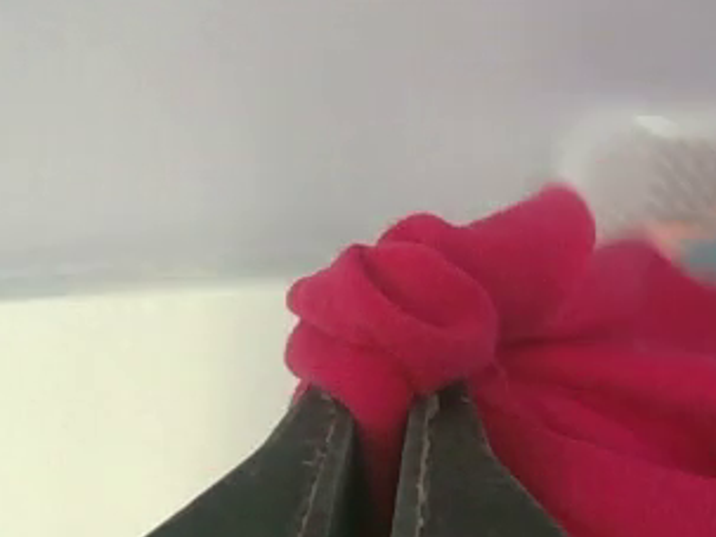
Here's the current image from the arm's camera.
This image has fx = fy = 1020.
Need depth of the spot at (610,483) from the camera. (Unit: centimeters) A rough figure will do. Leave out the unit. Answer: 13
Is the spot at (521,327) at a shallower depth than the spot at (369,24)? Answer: Yes
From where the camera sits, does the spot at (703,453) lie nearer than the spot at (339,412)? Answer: No
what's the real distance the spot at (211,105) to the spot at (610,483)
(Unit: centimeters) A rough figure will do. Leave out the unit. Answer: 37
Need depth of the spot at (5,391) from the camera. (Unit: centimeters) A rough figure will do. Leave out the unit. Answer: 57
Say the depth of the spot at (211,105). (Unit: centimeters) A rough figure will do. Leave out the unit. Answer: 47
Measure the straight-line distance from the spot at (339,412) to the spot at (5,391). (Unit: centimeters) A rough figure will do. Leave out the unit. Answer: 49
